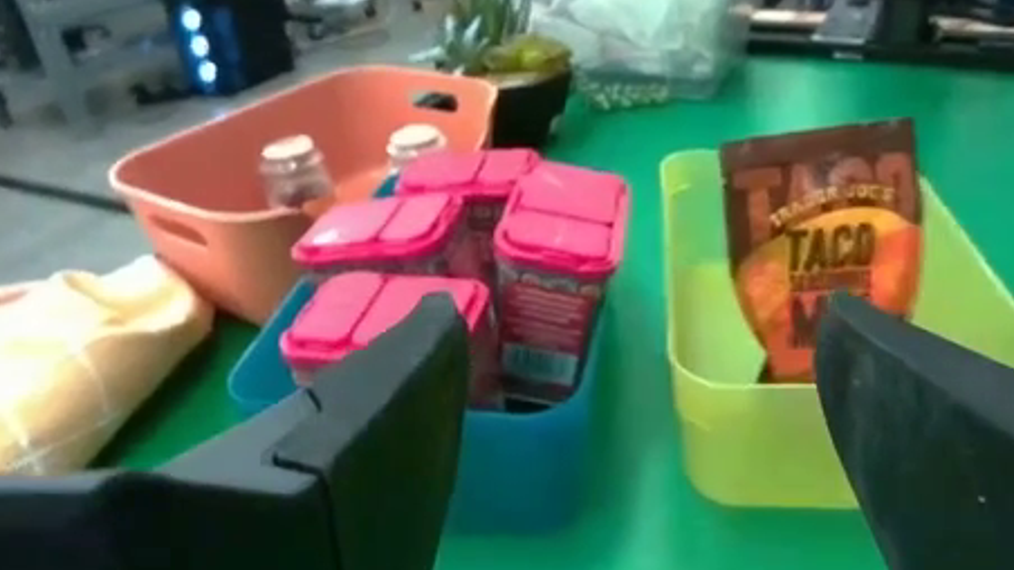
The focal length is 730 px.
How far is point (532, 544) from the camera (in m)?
0.27
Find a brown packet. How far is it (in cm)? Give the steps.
Location: (822, 185)
Edges: (731, 263), (919, 244)
Size in the image = √((919 - 731)² + (263 - 244)²) = 189 px
Real size ≈ 7.4 cm
Depth = focal length · real size / size in the image = 730 · 7.4 / 189 = 28.6 cm
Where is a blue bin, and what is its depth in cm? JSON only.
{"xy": [523, 447], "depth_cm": 24.9}
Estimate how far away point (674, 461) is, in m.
0.30
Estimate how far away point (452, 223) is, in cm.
30.7
